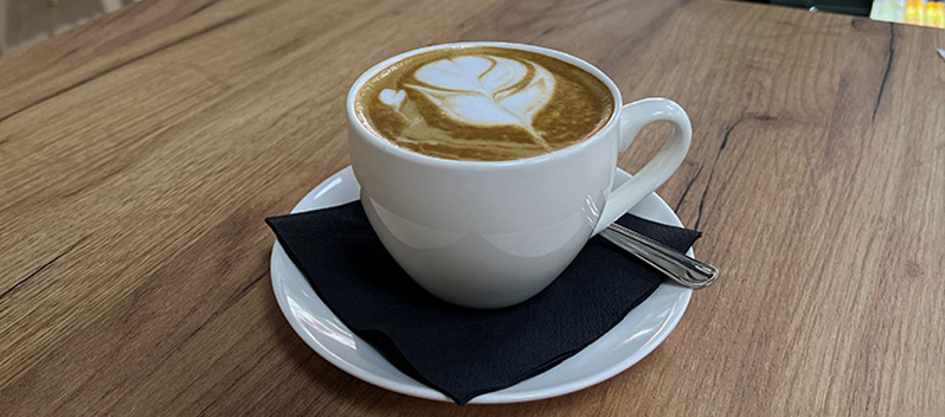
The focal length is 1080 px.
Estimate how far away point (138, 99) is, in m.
0.555
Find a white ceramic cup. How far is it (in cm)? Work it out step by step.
Pixel: (503, 198)
Edge pixels: (373, 225), (684, 156)
Apparent span = sqrt((684 - 373)^2 + (225 - 156)^2) = 319 px
Actual span: about 11.2 cm
Distance = focal length * actual span / apparent span = 1080 * 11.2 / 319 = 37.9 cm
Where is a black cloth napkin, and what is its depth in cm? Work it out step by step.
Pixel: (466, 331)
Edge pixels: (311, 285), (641, 302)
Apparent span = sqrt((641 - 311)^2 + (302 - 285)^2) = 330 px
Actual span: about 12.1 cm
Distance = focal length * actual span / apparent span = 1080 * 12.1 / 330 = 39.6 cm
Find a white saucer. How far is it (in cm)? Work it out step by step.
Pixel: (534, 388)
Edge pixels: (280, 305), (667, 334)
Apparent span = sqrt((667 - 280)^2 + (334 - 305)^2) = 388 px
Actual span: about 13.6 cm
Distance = focal length * actual span / apparent span = 1080 * 13.6 / 388 = 37.9 cm
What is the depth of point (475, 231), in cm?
37.2
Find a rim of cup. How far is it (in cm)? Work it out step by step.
Pixel: (480, 164)
Edge pixels: (349, 114), (621, 103)
Apparent span = sqrt((621 - 349)^2 + (114 - 103)^2) = 272 px
Actual span: about 9.4 cm
Distance = focal length * actual span / apparent span = 1080 * 9.4 / 272 = 37.3 cm
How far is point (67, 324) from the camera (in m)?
0.399
